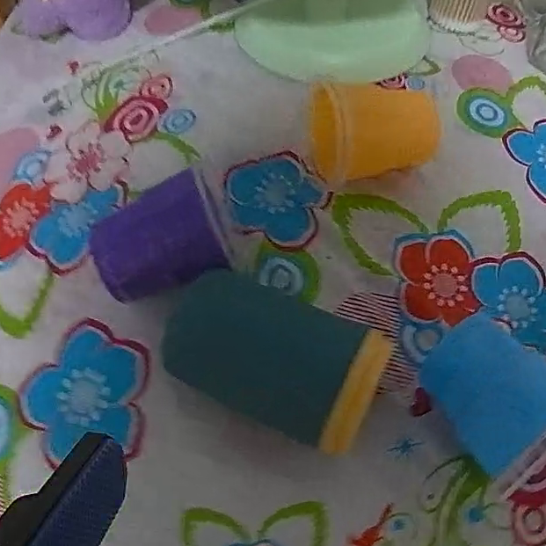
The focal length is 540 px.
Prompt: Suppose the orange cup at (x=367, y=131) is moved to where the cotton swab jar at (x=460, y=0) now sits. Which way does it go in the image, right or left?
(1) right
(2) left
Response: 1

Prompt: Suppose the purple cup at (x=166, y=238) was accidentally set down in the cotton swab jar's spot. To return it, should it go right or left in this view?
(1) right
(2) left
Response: 2

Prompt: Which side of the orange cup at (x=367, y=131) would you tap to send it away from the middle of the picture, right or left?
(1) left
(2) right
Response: 1

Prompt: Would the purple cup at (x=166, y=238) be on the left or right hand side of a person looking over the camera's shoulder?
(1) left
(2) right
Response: 1

